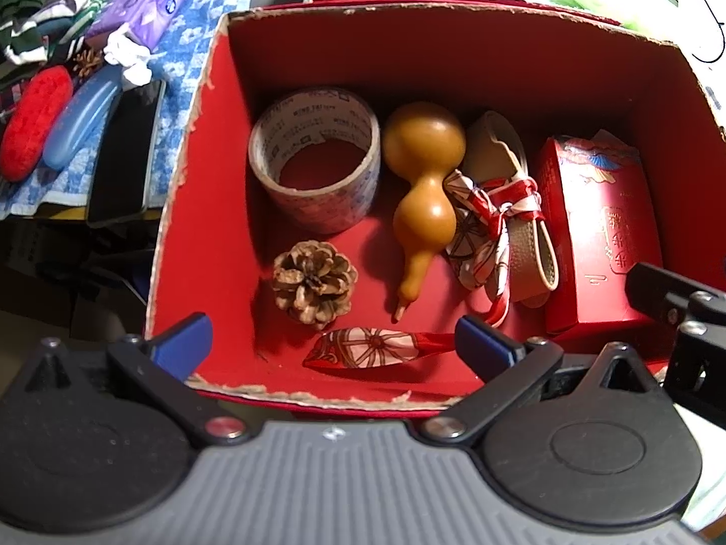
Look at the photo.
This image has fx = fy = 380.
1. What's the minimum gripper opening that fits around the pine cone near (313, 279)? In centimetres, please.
~5.0 cm
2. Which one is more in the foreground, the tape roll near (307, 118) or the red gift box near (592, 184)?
the red gift box
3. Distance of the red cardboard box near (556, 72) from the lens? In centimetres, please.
~19.8 cm
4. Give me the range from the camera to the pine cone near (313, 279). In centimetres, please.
~21.0 cm
